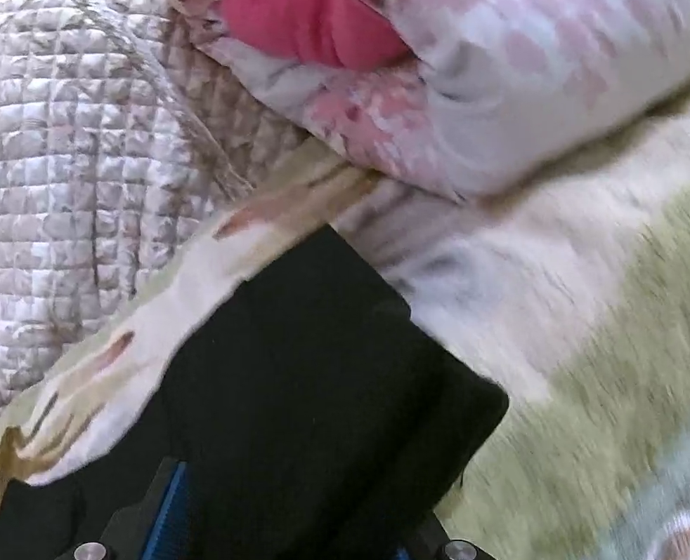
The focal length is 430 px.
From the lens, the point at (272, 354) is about 0.16 m away.
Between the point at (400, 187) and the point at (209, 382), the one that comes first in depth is the point at (209, 382).
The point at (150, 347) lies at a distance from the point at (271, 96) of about 0.30 m.
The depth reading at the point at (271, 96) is 0.45 m.
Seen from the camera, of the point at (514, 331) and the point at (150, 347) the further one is the point at (150, 347).
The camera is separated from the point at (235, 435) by 0.15 m.
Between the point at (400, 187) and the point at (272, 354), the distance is 0.18 m.
